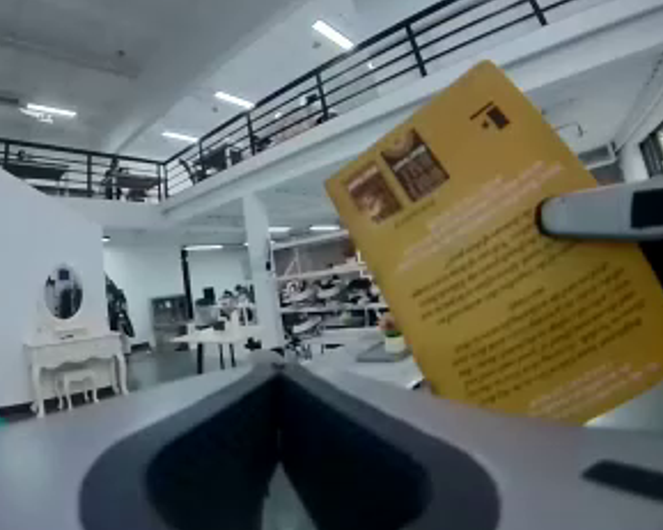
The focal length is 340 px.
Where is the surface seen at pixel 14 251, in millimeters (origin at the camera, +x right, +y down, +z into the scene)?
(-3297, 2, 2770)

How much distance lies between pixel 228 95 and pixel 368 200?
27.969 ft

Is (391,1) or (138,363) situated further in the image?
(138,363)

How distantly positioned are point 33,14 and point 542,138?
7053 millimetres

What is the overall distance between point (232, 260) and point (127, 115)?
5.001m

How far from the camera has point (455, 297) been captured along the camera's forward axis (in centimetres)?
21.9

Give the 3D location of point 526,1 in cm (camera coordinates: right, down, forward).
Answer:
(203.4, -246.0, 261.0)

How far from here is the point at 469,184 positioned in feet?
0.722

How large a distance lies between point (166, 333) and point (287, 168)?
4.759 metres

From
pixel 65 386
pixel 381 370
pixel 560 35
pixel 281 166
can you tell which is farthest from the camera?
pixel 281 166

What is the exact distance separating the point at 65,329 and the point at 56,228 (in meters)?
1.165

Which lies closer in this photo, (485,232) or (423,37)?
(485,232)

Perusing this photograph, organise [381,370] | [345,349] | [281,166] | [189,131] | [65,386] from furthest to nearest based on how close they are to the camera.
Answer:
[189,131], [281,166], [65,386], [345,349], [381,370]

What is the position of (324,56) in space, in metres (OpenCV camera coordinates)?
(-0.049, -4.513, 6.636)

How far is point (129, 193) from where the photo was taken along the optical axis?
5855mm

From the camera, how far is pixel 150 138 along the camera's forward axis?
8252 mm

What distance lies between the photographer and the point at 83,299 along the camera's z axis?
11.239ft

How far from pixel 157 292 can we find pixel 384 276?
7.539 metres

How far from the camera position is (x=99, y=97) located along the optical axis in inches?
241.84

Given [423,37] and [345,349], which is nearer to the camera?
[345,349]

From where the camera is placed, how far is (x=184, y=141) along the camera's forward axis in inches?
352.51

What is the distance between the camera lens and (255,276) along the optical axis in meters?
4.653

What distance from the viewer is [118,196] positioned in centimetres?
559.7
